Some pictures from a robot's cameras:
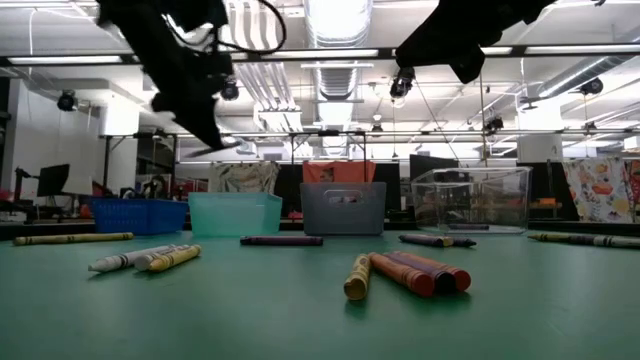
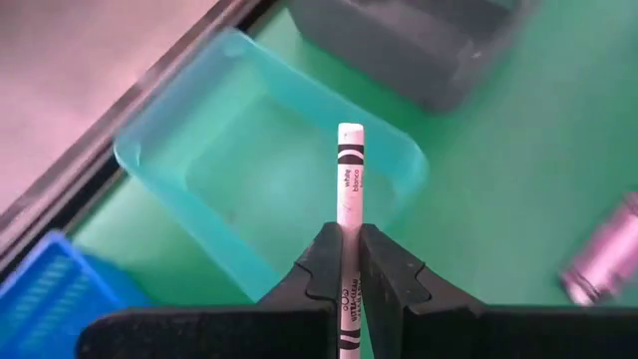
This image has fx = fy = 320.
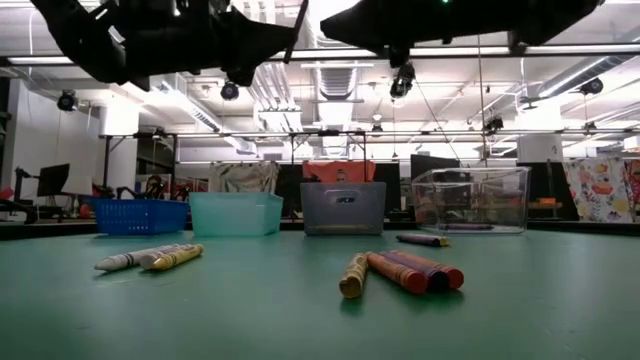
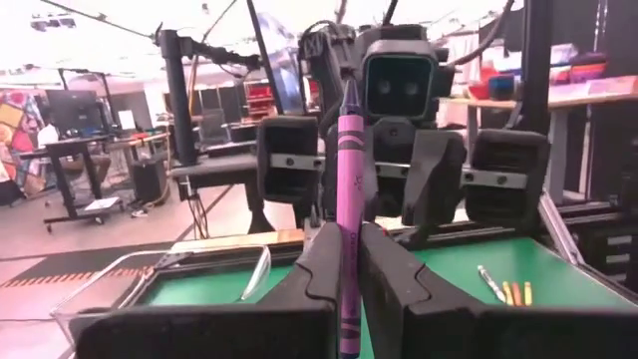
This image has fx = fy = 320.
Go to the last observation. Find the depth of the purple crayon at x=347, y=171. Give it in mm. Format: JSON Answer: {"answer_mm": 103}
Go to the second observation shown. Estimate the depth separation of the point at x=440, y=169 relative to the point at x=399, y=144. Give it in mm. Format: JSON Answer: {"answer_mm": 47}
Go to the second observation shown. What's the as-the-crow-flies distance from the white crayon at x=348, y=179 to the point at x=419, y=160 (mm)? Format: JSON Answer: {"answer_mm": 108}
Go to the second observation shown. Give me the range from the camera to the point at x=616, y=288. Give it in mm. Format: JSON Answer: {"answer_mm": 197}
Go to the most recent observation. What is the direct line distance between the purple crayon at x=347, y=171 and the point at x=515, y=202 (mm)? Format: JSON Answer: {"answer_mm": 159}
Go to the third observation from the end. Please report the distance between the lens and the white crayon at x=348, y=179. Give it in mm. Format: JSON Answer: {"answer_mm": 99}
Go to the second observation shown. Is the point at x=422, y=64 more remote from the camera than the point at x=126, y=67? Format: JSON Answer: {"answer": false}
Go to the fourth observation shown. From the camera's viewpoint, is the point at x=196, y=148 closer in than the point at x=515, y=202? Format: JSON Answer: {"answer": false}
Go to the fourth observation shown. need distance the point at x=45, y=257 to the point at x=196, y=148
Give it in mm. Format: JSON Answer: {"answer_mm": 2875}
